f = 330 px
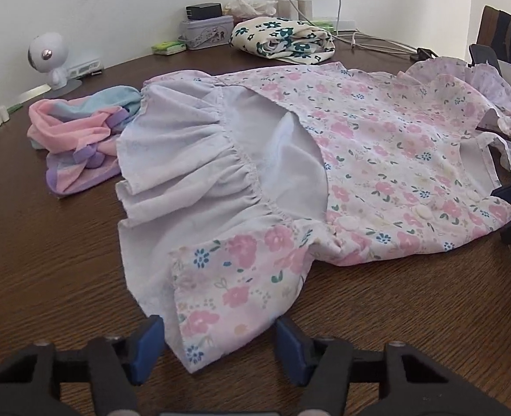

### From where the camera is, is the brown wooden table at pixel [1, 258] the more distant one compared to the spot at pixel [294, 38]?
No

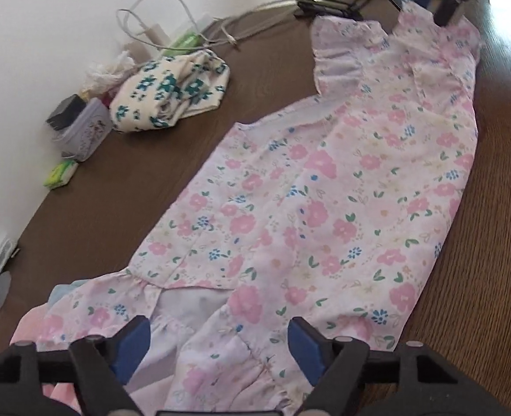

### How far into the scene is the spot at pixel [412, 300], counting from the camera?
6.6 in

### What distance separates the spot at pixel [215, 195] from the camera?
11.6 in

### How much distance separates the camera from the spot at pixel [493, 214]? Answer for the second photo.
7.4 in

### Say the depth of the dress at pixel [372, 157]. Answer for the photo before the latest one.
9.6 in

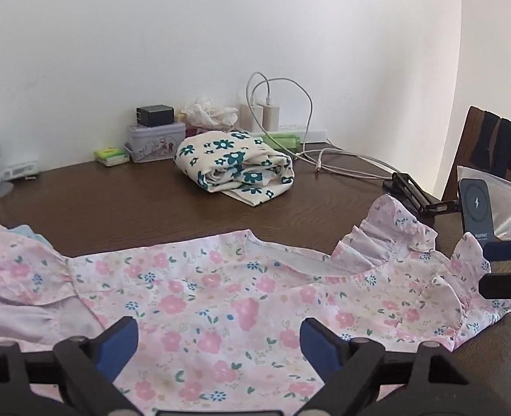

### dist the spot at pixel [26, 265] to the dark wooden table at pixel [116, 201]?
8.5 in

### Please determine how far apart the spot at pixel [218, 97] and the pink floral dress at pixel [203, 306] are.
21.1 in

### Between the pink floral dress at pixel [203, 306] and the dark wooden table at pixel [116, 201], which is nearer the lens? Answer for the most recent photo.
The pink floral dress

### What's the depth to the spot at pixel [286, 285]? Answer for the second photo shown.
8.3 in

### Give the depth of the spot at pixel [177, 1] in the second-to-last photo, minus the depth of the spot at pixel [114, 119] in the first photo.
13.3 in

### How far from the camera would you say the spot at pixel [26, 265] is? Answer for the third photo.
8.8 in

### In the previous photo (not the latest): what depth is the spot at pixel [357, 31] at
13.7 in

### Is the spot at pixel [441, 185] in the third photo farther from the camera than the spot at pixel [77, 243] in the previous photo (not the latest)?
Yes

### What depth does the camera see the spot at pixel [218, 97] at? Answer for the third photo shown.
26.5 in

